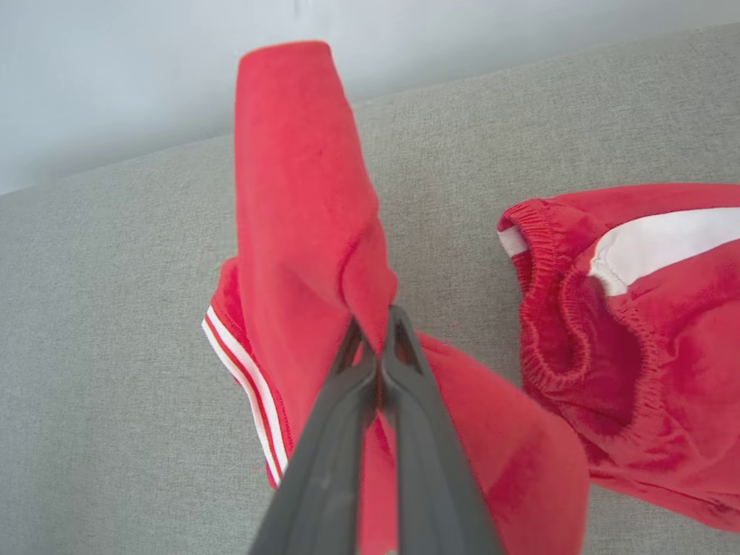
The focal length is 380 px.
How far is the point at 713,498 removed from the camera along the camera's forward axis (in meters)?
0.157

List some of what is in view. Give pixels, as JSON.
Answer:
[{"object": "garment", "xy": [301, 230]}]

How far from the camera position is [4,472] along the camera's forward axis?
0.322 metres

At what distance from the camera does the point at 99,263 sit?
33.9 cm

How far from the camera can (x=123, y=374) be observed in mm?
295

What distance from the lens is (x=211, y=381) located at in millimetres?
267

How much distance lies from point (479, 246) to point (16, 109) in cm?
62.6

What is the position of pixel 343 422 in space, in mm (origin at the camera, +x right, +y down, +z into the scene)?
(-5, 26, 68)

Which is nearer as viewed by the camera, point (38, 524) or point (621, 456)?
point (621, 456)

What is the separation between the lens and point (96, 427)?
29.3 cm

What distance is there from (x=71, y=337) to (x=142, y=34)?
300mm

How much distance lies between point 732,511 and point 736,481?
0.115 feet

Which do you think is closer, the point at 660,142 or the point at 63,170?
the point at 660,142

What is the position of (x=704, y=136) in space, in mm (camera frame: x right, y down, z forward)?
(211, -89, 221)

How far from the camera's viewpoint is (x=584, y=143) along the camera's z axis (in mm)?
236

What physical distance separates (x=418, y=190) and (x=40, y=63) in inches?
18.38

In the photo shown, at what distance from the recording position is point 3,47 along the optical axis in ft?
1.306

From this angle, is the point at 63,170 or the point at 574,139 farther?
the point at 63,170
